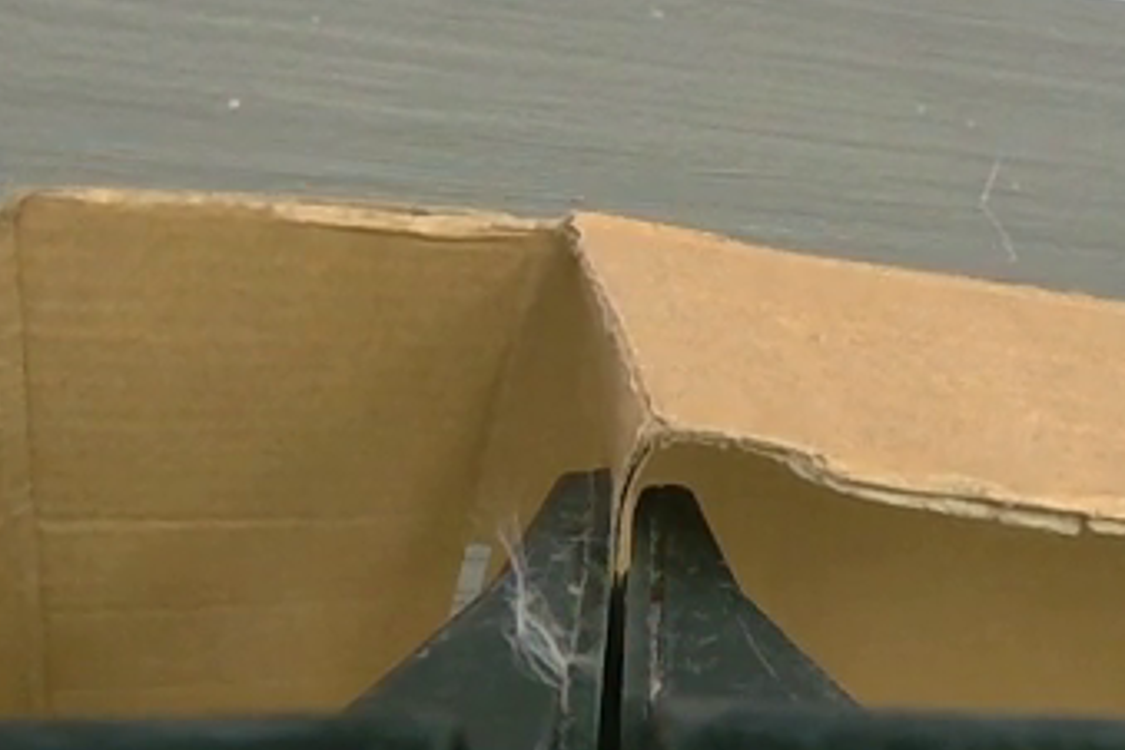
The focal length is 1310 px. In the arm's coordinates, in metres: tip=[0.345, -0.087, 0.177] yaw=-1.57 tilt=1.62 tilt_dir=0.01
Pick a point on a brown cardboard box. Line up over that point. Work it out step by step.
Brown cardboard box: at (127, 449)
Where the gripper would land: (607, 502)
Gap right in the picture: about -0.060 m
Gap up in the picture: about 0.027 m
Picture right, in the arm's axes = (cos(yaw), sin(yaw)) = (cos(-1.57), sin(-1.57)) = (0.001, -1.000)
Picture up, in the arm's axes = (-sin(yaw), cos(yaw)) = (1.000, 0.001)
Move = gap right * picture right + gap up * picture up = -0.060 * (0.001, -1.000) + 0.027 * (1.000, 0.001) = (0.027, 0.060) m
New position = tip + move = (0.345, -0.087) + (0.027, 0.060) = (0.372, -0.027) m
Length of the move = sqrt(0.027^2 + 0.060^2) = 0.066 m
Lined up already (within 0.02 m)? 0.066 >= 0.02, so no
